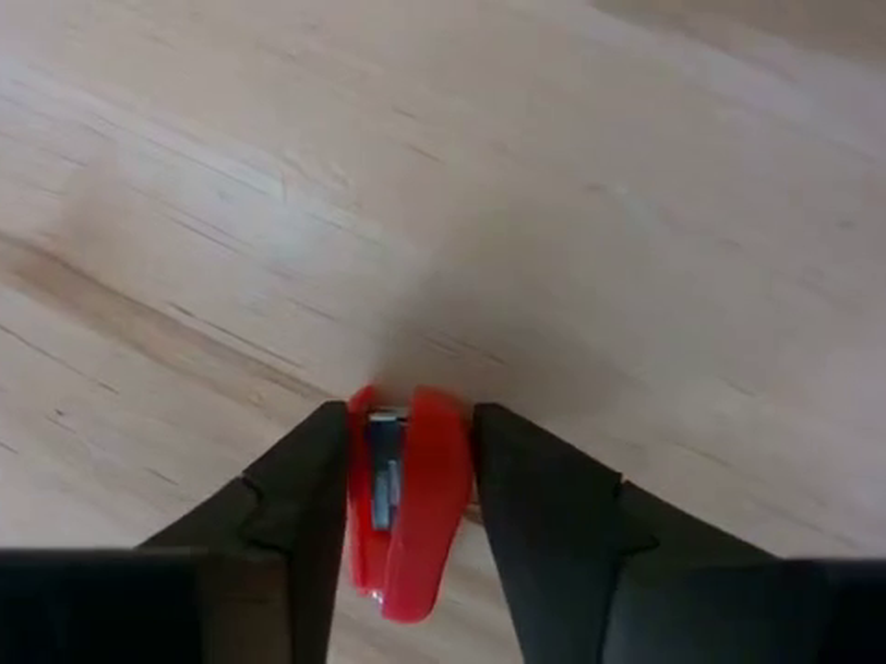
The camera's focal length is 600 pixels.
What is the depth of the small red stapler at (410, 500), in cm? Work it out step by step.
Actual size ≈ 4.0 cm
Edge pixels: (410, 397), (410, 622)
Size in the image = 622 − 397 = 225 px
Distance = focal length × actual size / size in the image = 600 × 4.0 / 225 = 10.7 cm
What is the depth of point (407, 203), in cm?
11.4
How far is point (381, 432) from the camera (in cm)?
10.4
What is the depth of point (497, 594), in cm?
11.8
